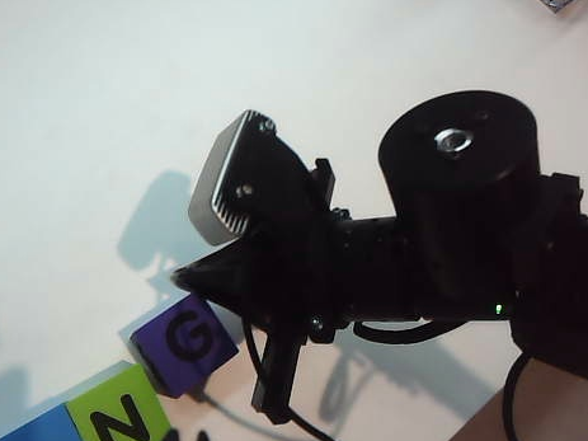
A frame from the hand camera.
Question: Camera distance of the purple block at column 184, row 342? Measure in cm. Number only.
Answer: 37.1

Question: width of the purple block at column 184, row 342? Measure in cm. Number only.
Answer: 5.3

